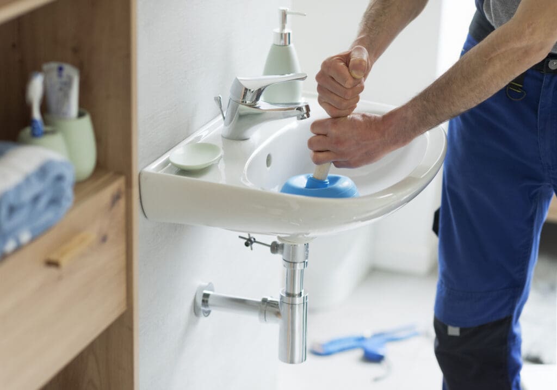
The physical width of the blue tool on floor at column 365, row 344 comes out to 0.07 metres.
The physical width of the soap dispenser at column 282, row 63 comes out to 0.07 metres.
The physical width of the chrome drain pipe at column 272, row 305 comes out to 0.22 metres.
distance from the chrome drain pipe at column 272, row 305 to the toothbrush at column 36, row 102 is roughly 0.81 metres
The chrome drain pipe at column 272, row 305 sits 2.28 metres from the camera.
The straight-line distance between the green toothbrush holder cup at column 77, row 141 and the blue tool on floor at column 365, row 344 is 1.70 metres.
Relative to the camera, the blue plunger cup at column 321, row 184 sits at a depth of 2.10 metres.
